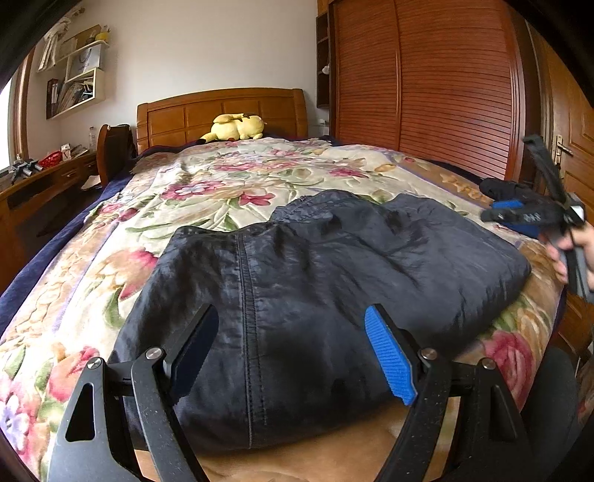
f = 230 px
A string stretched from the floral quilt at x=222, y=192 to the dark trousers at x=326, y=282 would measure 473 mm.
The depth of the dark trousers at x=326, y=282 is 183 mm.
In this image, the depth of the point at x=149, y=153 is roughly 1207 mm.
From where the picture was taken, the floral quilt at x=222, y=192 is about 570 mm away.
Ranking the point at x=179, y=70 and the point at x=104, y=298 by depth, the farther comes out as the point at x=179, y=70.
